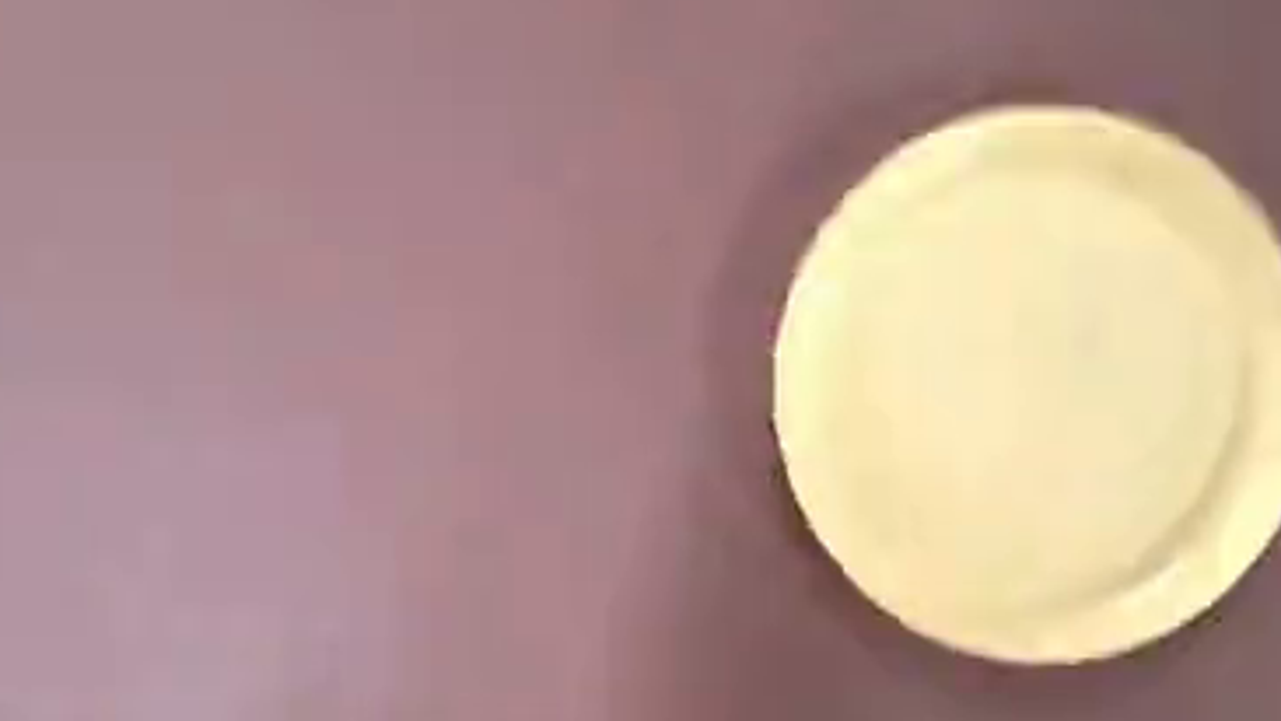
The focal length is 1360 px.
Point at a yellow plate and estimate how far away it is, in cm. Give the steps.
Pixel: (1044, 341)
Edge pixels: (1046, 110), (1046, 659)
Apparent size = 659 − 110 = 549 px
Physical size ≈ 18.7 cm
Depth = focal length × physical size / apparent size = 1360 × 18.7 / 549 = 46.3 cm
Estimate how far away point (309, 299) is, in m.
0.460
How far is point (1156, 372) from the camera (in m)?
0.475
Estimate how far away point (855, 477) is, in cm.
46.5
